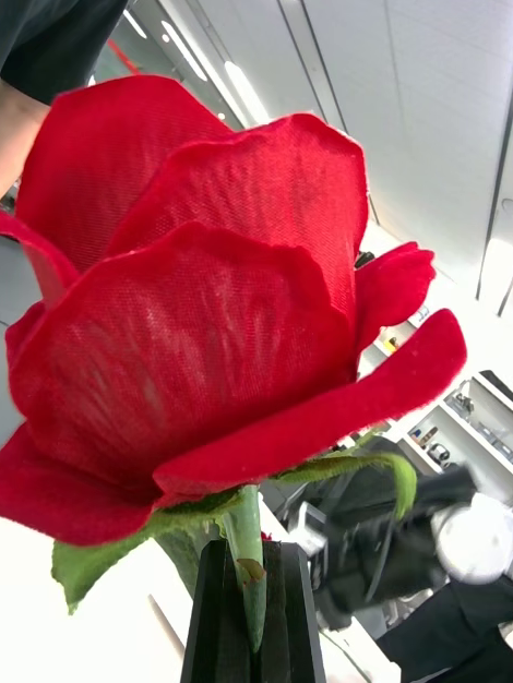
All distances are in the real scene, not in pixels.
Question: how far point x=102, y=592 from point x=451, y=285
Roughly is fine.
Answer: 20 ft

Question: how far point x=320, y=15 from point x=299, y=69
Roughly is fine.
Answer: 3 ft

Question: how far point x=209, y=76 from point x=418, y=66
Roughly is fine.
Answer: 13 ft

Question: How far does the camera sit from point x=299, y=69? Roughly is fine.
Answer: Its depth is about 15 ft.

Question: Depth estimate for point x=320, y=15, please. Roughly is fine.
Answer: Approximately 11 ft.

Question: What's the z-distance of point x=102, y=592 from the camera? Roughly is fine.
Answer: Somewhere near 2 ft.

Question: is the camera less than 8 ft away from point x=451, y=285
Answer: no

